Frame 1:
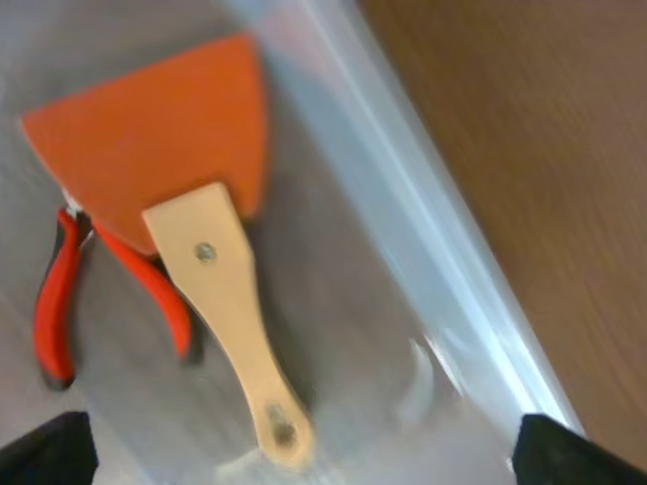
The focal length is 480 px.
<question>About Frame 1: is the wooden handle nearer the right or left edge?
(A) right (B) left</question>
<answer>B</answer>
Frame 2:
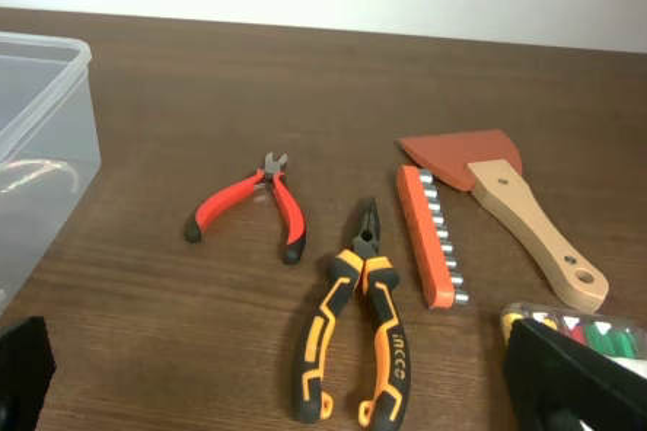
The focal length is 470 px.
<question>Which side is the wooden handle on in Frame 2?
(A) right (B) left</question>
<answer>A</answer>
